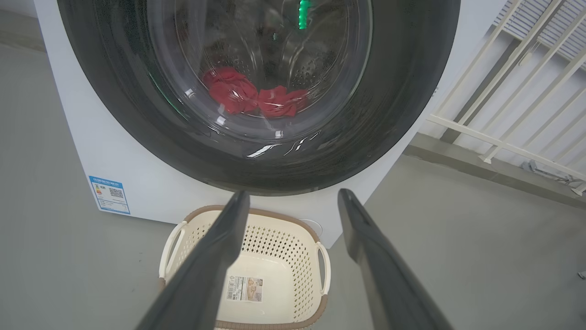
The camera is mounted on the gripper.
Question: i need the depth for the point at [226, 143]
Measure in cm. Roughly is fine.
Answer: 40 cm.

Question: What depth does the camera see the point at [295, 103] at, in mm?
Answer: 410 mm.

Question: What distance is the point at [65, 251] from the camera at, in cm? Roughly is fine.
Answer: 44 cm.

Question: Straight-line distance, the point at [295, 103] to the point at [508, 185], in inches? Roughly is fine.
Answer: 68 in.

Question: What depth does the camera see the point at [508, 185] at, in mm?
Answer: 1402 mm.

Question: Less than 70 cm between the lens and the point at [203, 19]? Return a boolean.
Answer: True

